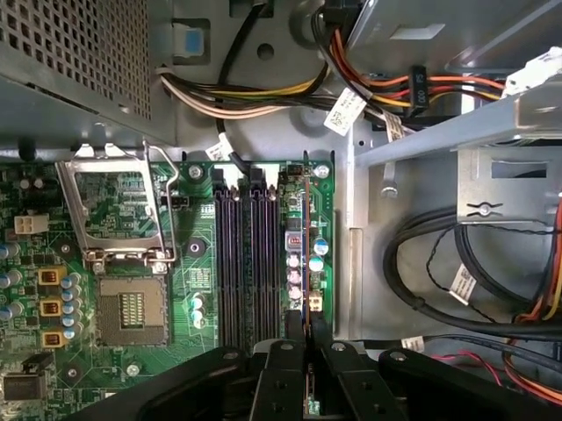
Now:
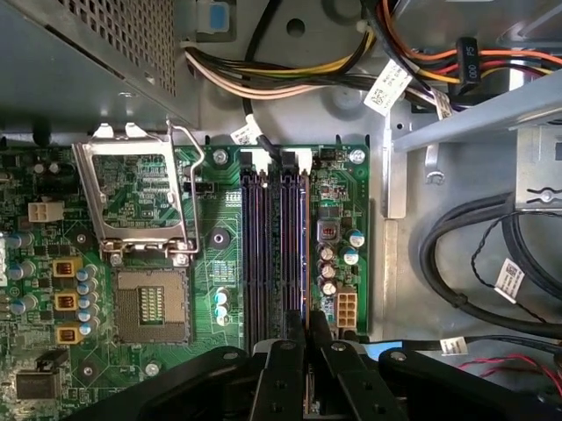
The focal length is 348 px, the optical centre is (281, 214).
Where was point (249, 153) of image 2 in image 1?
[220, 170]
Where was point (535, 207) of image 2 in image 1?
[473, 220]
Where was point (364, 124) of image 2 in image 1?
[330, 141]
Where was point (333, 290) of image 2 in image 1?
[299, 295]
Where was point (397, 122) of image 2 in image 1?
[359, 139]
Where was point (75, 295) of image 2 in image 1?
[60, 301]
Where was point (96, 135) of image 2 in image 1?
[78, 154]
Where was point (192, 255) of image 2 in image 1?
[170, 263]
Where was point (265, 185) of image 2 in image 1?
[237, 199]
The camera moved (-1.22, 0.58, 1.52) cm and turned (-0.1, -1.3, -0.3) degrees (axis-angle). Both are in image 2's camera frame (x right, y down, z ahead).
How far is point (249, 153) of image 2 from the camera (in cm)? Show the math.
Match in image 1: (220, 170)
Lens distortion: small
Corrected for the turn = (220, 170) rotated by (0.1, 1.3, 0.3) degrees = (228, 169)
Shift in x = 228 - 249 = -21 px
Pixels from centre = 228 - 281 = -53 px
Depth = (focal length · move right - pixels from centre · move ahead) / shift = (348 · (-1.22) - (-53) · 1.52) / (-21) = (-424.56 - (-80.56)) / (-21) = -344 / (-21) = 16.4 cm
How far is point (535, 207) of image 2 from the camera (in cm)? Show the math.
Match in image 1: (473, 220)
Lens distortion: small
Corrected for the turn = (473, 220) rotated by (0.1, 1.3, 0.3) degrees = (483, 221)
Shift in x = 483 - 535 = -52 px
Pixels from centre = 483 - 281 = 202 px
Depth = (focal length · move right - pixels from centre · move ahead) / shift = (348 · (-1.22) - 202 · 1.52) / (-52) = (-424.56 - 307.04) / (-52) = -731.6 / (-52) = 14.1 cm
